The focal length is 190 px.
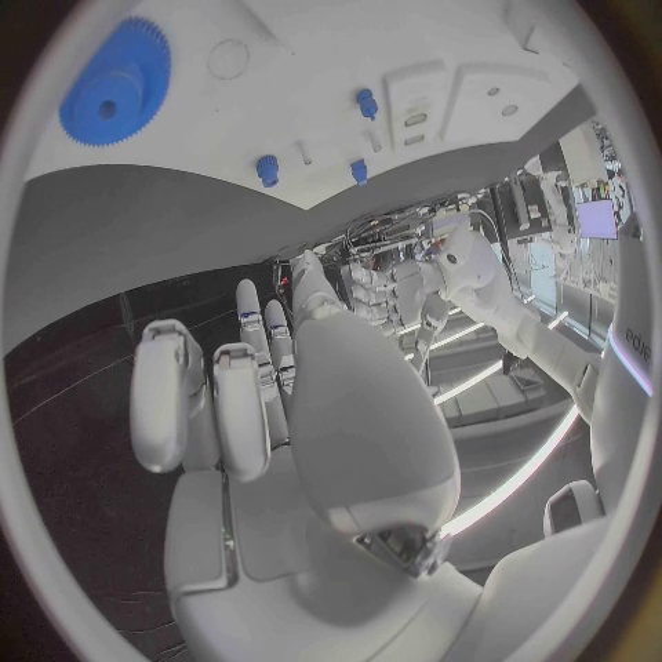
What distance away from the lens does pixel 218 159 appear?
120mm

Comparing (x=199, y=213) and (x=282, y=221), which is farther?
(x=282, y=221)

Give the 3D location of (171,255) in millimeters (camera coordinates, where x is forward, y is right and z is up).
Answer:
(244, -262, 102)

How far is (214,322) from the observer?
2.420 ft

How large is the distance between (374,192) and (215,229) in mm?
306

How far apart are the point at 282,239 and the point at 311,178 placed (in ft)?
0.844

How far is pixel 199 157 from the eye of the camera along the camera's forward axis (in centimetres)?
10.6

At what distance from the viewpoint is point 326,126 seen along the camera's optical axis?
13.0 cm

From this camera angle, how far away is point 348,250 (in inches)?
29.29

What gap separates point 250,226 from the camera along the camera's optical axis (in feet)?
0.992

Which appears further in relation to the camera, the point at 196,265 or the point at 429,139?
the point at 196,265

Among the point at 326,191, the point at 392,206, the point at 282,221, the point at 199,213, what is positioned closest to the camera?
the point at 199,213

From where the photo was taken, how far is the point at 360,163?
0.660 feet

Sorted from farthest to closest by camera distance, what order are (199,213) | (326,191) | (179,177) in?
(326,191)
(199,213)
(179,177)

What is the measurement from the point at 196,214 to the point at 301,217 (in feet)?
0.706

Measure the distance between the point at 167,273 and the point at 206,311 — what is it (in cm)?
45.9

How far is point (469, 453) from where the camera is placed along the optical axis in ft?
7.175

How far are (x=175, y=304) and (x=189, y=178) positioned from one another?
681 mm

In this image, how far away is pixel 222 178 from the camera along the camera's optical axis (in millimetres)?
147

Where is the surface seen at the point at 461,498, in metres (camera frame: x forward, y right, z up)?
(1.854, 1.995, -1.976)

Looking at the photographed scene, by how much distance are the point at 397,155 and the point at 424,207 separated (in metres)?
0.397

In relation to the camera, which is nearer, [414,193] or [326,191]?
[326,191]

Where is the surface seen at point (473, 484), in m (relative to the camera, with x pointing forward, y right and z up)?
(1.851, 2.193, -1.827)
